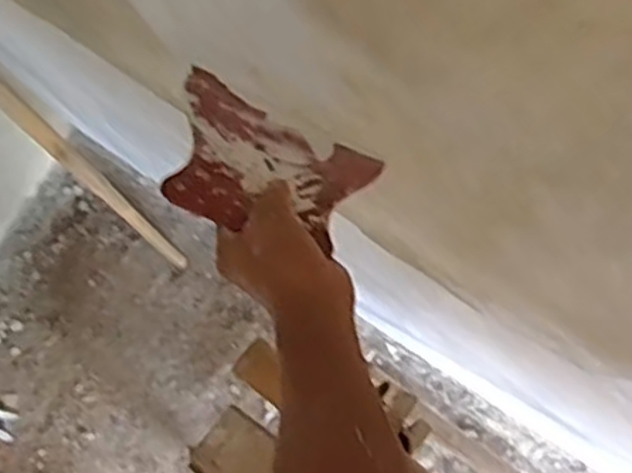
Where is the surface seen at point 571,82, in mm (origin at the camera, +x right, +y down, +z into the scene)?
(151, -91, 473)

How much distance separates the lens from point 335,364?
1.570 feet

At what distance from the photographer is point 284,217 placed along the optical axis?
0.55 m

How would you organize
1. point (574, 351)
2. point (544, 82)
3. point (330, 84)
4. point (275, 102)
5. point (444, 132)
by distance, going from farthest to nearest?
point (574, 351), point (275, 102), point (330, 84), point (444, 132), point (544, 82)

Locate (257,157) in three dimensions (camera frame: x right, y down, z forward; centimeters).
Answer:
(-4.4, -6.0, 61.9)

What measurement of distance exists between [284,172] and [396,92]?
4.84 inches

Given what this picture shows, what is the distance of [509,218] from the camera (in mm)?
770

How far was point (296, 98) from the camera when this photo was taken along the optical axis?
85.4 cm

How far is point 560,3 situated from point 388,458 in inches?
10.00

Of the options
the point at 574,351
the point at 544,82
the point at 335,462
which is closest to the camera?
the point at 335,462

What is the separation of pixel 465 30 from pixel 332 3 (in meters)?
0.13

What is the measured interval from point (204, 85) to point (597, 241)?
0.35 meters

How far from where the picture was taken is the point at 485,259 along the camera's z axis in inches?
38.62

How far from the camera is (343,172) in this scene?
25.31 inches

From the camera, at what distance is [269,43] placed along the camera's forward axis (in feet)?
2.49

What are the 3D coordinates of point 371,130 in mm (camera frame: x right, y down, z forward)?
(55, -103, 790)

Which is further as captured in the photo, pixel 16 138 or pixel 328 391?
pixel 16 138

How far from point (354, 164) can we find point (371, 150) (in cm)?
18.4

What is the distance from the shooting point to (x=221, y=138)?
0.62m

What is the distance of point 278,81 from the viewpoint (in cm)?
84.2

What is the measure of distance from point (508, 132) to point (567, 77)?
128 millimetres

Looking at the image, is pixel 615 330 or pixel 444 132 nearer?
pixel 444 132

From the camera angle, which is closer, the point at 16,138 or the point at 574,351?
the point at 574,351
